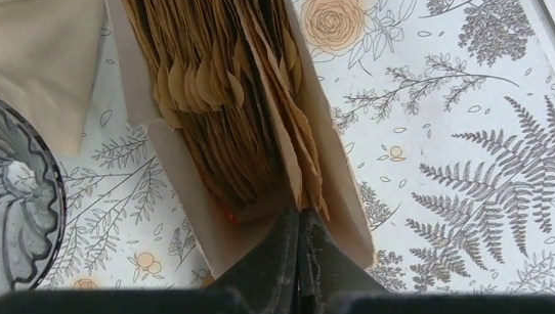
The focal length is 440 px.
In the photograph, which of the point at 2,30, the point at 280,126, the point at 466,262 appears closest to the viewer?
the point at 280,126

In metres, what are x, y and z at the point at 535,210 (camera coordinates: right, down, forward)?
(0.177, 0.036, 0.292)

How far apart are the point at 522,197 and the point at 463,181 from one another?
0.045m

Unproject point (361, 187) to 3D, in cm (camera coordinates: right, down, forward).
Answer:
(5.5, 2.0, 28.5)

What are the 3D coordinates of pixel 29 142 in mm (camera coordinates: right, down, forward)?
(-108, -6, 199)

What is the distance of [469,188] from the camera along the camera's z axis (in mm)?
288

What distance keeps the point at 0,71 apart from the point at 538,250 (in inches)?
13.58

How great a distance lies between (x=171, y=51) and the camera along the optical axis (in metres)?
0.157

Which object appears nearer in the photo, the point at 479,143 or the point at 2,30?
the point at 2,30

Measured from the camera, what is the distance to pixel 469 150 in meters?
0.285

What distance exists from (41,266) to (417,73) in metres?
0.232

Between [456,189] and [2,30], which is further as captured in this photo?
[456,189]

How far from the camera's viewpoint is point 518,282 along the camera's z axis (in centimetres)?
29.8

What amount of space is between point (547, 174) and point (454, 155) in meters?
0.068

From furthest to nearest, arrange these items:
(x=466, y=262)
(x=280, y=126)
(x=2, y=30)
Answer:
(x=466, y=262), (x=2, y=30), (x=280, y=126)

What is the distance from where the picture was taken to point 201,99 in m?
0.157

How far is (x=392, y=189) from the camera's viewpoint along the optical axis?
286 mm

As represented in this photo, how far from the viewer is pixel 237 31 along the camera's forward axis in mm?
156

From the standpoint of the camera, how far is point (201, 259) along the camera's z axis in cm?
28.7

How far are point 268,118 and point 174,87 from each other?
3.5 cm

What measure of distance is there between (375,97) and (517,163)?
0.108m

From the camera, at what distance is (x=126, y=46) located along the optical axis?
6.07 inches

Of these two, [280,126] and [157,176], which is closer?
[280,126]
